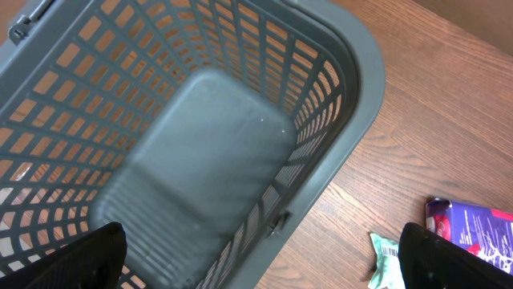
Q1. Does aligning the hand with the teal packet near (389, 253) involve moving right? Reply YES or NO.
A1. YES

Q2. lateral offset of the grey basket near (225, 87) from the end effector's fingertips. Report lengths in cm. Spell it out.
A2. left by six centimetres

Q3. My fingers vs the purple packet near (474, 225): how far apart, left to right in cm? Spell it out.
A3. right by thirty-two centimetres

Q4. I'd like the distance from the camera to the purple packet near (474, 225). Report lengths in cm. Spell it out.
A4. thirty-eight centimetres

